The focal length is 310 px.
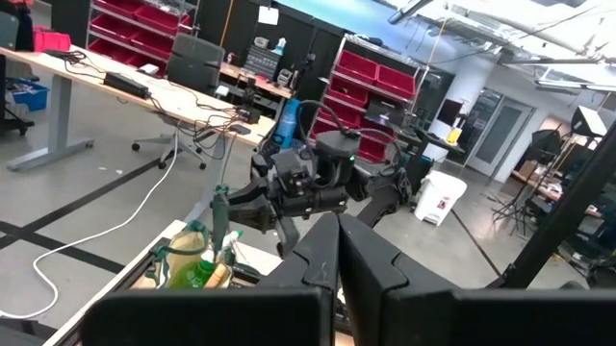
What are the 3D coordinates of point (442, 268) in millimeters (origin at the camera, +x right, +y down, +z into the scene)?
(1260, 890, 2966)

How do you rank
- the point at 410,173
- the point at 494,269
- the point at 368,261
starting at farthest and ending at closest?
the point at 410,173 > the point at 494,269 > the point at 368,261

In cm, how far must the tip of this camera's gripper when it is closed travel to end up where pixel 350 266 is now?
2.5

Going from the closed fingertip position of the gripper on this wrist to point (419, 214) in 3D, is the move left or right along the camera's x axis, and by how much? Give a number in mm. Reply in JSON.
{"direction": "right", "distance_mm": 1351}

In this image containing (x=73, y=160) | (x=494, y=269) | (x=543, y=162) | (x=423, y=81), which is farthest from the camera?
(x=543, y=162)

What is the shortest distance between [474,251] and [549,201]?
205.4cm

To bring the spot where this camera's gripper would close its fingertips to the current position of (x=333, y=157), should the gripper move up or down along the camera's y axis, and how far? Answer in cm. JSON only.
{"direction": "up", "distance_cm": 4.6}

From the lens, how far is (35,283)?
4.693ft

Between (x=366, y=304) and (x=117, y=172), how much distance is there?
2.88 metres

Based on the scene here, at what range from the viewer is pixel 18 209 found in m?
1.79

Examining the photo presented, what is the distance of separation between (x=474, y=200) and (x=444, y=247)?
92.25 inches

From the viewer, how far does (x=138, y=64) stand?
4.36 m

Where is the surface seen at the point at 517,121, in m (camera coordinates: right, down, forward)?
(3.533, -0.927, 5.275)

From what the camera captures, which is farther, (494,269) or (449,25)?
(449,25)

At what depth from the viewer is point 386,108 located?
4206 mm

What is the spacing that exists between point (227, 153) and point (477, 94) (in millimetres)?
4540

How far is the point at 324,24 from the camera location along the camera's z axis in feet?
14.34

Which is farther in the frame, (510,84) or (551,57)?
(510,84)

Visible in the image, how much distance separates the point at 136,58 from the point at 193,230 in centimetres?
468.3

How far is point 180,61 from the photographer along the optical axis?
2.88 meters

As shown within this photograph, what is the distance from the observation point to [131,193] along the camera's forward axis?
2311mm

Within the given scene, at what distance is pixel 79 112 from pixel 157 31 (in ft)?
5.63

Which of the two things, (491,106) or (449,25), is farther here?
(491,106)

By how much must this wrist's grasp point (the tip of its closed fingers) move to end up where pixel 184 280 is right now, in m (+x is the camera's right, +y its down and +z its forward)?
(-0.246, 0.177, 0.470)

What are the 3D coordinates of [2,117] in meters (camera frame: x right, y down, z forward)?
(-2.289, -0.432, 2.295)

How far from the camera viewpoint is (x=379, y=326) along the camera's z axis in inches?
2.53

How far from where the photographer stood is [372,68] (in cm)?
434.8
